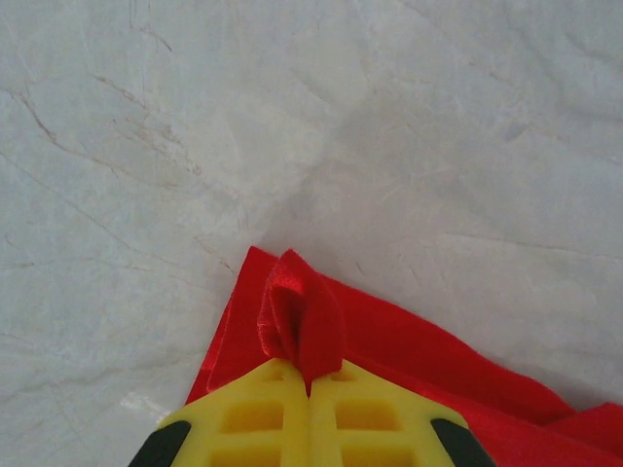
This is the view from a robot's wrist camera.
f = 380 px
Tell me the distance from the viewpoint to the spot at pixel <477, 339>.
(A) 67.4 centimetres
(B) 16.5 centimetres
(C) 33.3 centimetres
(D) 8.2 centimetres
(B)
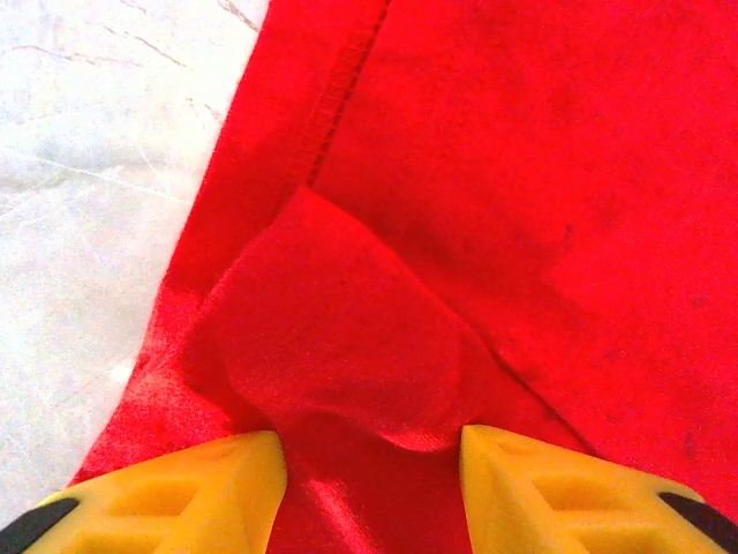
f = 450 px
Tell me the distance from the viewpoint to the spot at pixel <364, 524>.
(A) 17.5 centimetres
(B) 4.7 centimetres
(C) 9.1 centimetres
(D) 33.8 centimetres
(C)
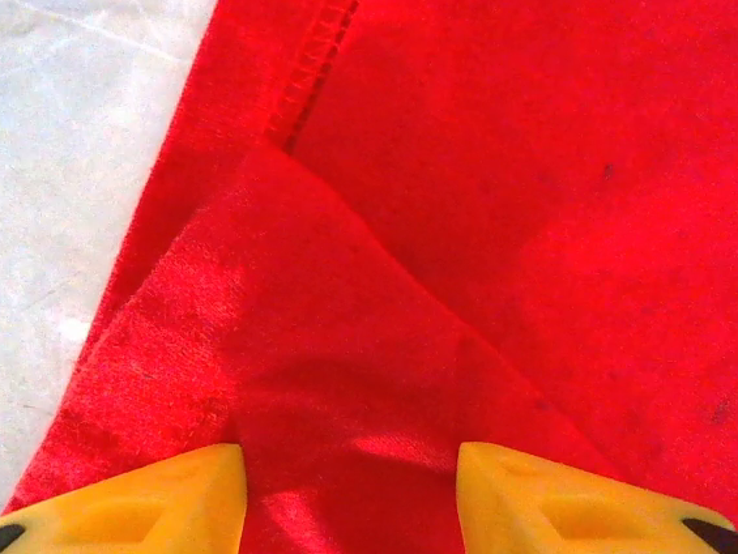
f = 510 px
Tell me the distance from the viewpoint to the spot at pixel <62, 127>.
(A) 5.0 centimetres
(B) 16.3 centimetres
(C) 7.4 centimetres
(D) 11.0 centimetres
(C)
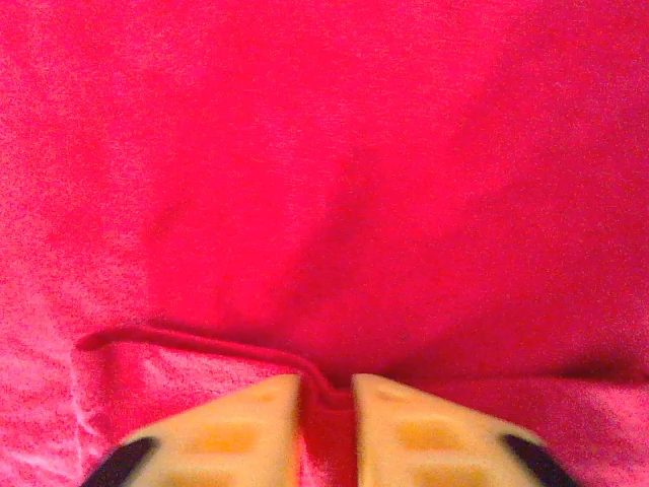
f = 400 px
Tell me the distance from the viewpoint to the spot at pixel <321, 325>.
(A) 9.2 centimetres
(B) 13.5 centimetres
(A)
